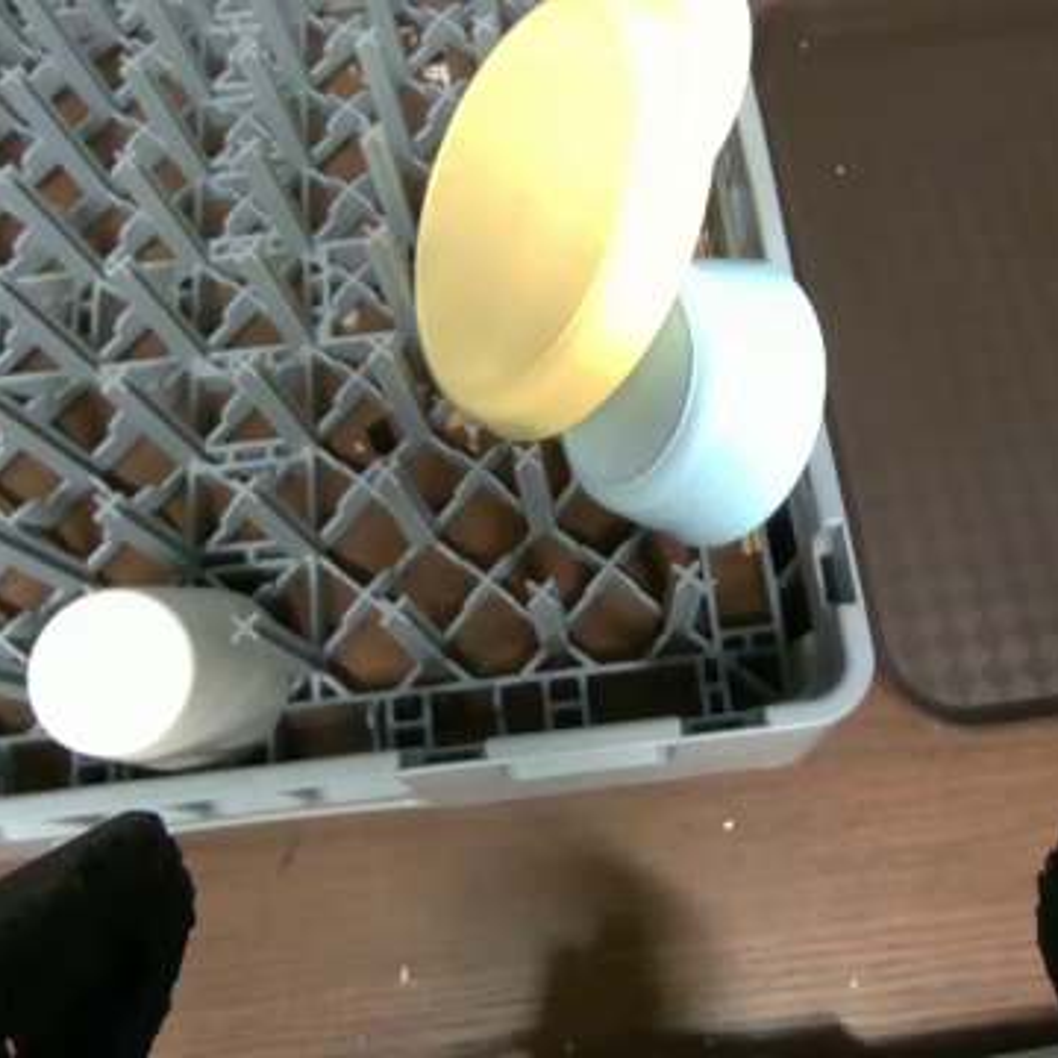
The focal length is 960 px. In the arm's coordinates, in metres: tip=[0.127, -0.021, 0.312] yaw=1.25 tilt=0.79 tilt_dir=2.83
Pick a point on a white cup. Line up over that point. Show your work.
White cup: pixel (686, 454)
Where the gripper would land: (610, 863)
Error right in the picture ≈ 0.025 m
Error up in the picture ≈ 0.137 m
Picture right, in the arm's axes = (cos(yaw), sin(yaw)) = (cos(1.25), sin(1.25)) = (0.315, 0.949)
Picture up, in the arm's axes = (-sin(yaw), cos(yaw)) = (-0.949, 0.315)
Move = error right × picture right + error up × picture up = 0.025 × (0.315, 0.949) + 0.137 × (-0.949, 0.315) = (-0.122, 0.067) m
Target = tip + move = (0.127, -0.021) + (-0.122, 0.067) = (0.005, 0.046) m
Distance to move = √((-0.122)² + 0.067²) = 0.139 m
Lined up already (within 0.02 m)? 0.139 ≥ 0.02, so no
